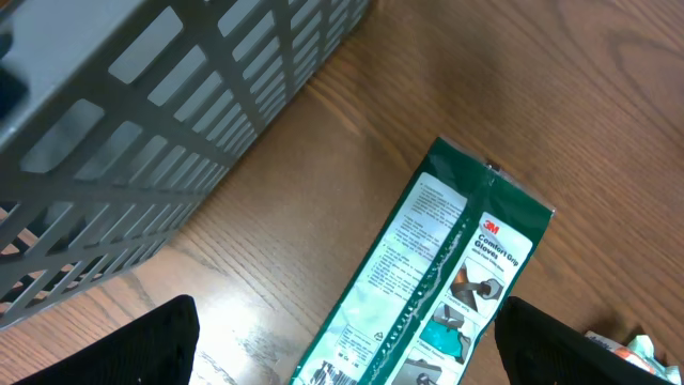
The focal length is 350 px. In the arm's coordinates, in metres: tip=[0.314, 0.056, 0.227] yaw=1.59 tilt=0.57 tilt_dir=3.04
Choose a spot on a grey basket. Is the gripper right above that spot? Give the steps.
Grey basket: at (160, 128)
Going straight down, the gripper lands at: (323, 256)
Gap right in the picture ~ -0.071 m
Gap up in the picture ~ 0.064 m
Picture right, in the arm's axes = (cos(yaw), sin(yaw)) = (cos(1.59), sin(1.59)) = (-0.019, 1.000)
Picture up, in the arm's axes = (-sin(yaw), cos(yaw)) = (-1.000, -0.019)
Move = gap right * picture right + gap up * picture up = -0.071 * (-0.019, 1.000) + 0.064 * (-1.000, -0.019) = (-0.063, -0.072) m
New position = tip + move = (0.314, 0.056) + (-0.063, -0.072) = (0.251, -0.016) m
Distance to move = sqrt((-0.063)**2 + (-0.072)**2) = 0.096 m
Lined up (within 0.02 m)? 0.096 >= 0.02, so no
